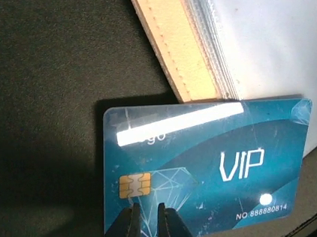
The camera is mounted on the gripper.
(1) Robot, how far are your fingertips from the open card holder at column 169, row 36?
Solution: 59 millimetres
